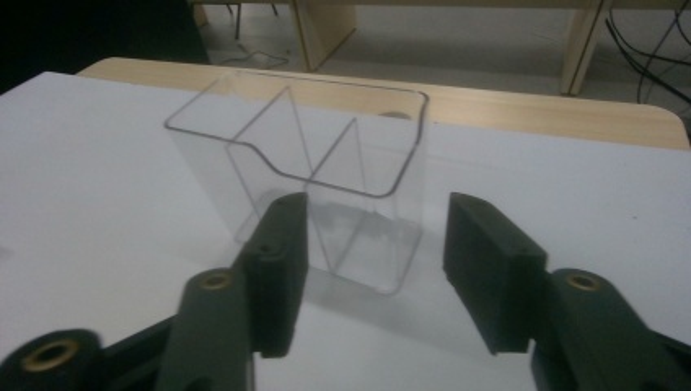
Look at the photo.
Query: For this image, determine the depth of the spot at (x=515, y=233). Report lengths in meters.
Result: approximately 0.076 meters
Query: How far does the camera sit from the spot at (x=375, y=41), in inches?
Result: approximately 79.9 inches
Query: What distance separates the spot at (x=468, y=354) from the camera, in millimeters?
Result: approximately 184 millimeters
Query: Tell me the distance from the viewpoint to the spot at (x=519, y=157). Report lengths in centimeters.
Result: approximately 27.9 centimeters
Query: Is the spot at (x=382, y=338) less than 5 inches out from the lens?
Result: no
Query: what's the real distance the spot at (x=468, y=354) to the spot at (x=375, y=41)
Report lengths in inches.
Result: approximately 82.2 inches
